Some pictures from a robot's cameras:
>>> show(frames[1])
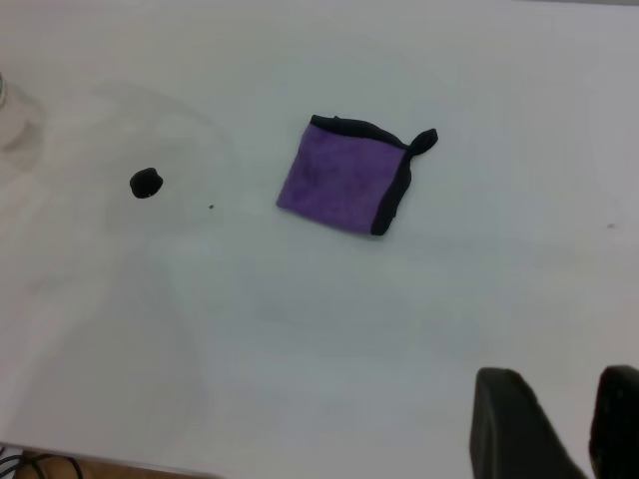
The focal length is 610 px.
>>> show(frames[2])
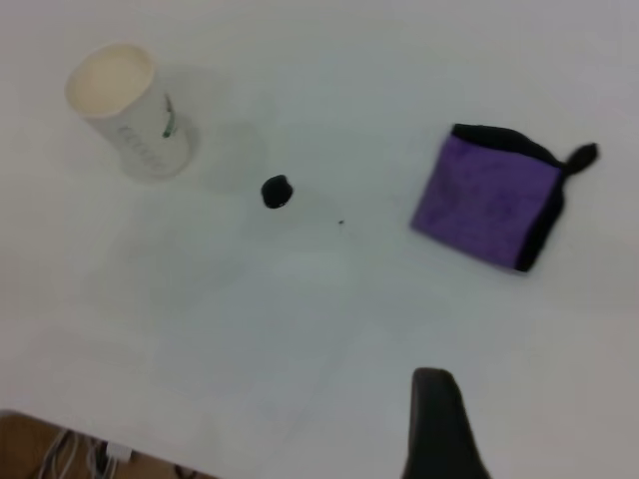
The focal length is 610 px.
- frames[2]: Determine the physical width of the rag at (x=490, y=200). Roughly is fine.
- 5 inches
